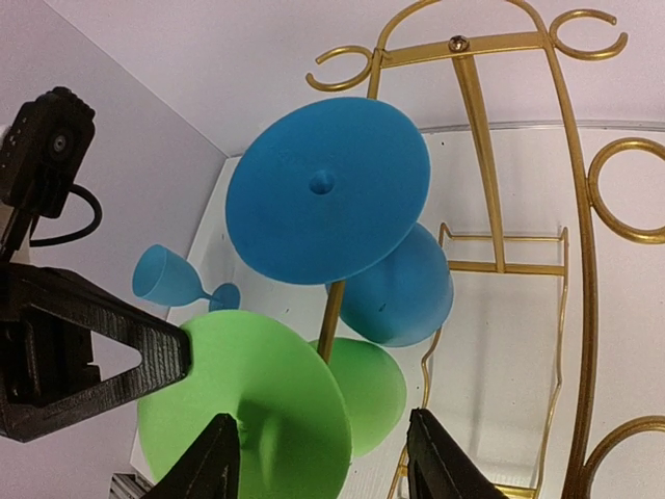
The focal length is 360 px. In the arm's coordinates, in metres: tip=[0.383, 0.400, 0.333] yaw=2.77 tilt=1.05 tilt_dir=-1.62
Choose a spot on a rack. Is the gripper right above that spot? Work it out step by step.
Rack: at (460, 49)
Where the gripper would land: (322, 432)
Offset right in the image ≈ 0.070 m
Offset up in the image ≈ 0.136 m
Image right, in the arm's axes = (cos(yaw), sin(yaw)) = (cos(2.77), sin(2.77)) = (-0.932, 0.363)
Image up, in the arm's axes = (-sin(yaw), cos(yaw)) = (-0.363, -0.932)
Move = offset right * image right + offset up * image up = 0.070 * (-0.932, 0.363) + 0.136 * (-0.363, -0.932) = (-0.115, -0.101) m
Goal = tip + move = (0.383, 0.400) + (-0.115, -0.101) = (0.268, 0.299) m
Distance to move = sqrt((-0.115)^2 + (-0.101)^2) = 0.153 m
Lined up (within 0.02 m)? 0.153 >= 0.02, so no
